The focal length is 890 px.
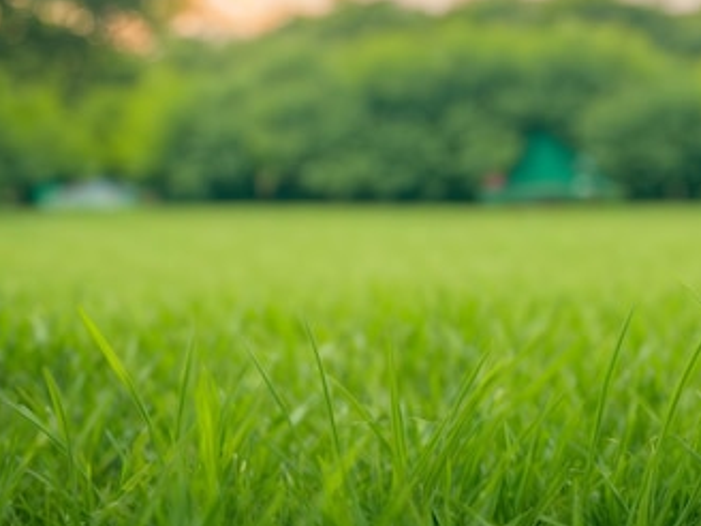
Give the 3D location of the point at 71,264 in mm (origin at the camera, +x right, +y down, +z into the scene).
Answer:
(-2290, 16, 7701)

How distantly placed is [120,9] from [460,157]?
466 inches

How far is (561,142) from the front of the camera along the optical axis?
32.6 m

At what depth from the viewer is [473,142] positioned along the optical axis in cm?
3109

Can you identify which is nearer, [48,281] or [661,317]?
[661,317]

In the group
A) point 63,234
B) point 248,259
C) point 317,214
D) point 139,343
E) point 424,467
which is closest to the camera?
point 424,467

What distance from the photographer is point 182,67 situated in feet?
178

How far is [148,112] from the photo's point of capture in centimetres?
3648

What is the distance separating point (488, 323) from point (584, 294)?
1.51m

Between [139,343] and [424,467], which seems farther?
[139,343]

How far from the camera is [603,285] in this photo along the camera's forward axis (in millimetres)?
4721

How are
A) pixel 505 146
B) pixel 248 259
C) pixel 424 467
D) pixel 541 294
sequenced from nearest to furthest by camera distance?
pixel 424 467 → pixel 541 294 → pixel 248 259 → pixel 505 146

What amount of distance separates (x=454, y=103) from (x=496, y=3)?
1261 inches

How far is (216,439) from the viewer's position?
3.59 feet

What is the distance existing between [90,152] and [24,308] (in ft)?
112

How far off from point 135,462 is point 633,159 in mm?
30071

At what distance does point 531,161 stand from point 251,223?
61.1 ft

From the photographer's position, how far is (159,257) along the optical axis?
338 inches

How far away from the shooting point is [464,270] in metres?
6.32

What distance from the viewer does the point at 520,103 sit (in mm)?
31974

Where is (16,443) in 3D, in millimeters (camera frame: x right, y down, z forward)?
(-444, 243, 1242)

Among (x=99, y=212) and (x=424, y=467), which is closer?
(x=424, y=467)

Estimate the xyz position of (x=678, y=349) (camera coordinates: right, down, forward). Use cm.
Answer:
(82, 22, 216)
